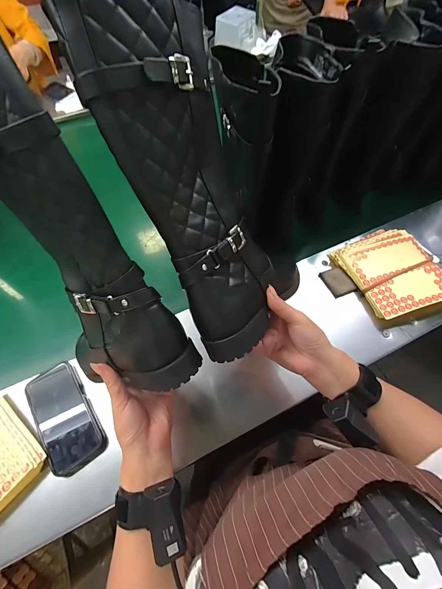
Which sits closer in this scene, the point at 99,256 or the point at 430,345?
the point at 99,256

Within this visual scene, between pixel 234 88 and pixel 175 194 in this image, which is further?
pixel 234 88

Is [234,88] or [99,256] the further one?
[234,88]

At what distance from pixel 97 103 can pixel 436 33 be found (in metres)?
0.548

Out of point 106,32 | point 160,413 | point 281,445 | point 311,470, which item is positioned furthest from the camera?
point 281,445

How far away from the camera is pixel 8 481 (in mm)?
382

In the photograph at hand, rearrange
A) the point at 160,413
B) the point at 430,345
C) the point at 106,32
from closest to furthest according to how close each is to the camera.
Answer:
the point at 106,32, the point at 160,413, the point at 430,345

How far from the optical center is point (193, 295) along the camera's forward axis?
0.949 ft

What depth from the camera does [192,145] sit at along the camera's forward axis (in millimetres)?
275

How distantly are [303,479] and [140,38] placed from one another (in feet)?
1.362

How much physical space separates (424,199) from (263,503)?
2.641 feet

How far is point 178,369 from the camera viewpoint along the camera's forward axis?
0.968 feet

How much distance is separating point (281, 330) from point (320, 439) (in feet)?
0.772

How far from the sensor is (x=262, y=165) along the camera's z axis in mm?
415

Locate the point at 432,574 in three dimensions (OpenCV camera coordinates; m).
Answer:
(0.138, 0.183, 0.178)

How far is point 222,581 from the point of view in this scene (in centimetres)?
21.6

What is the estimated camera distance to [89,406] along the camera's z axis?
446 mm

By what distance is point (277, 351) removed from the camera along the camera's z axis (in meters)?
0.365

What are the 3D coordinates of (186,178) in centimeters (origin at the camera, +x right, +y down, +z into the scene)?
(-3.5, -11.8, 27.6)

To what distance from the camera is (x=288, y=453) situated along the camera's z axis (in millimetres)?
432

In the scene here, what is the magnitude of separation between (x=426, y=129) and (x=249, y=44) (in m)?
0.808

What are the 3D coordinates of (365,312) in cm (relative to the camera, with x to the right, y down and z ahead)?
(28.7, 3.7, 53.9)

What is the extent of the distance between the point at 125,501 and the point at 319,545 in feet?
0.677
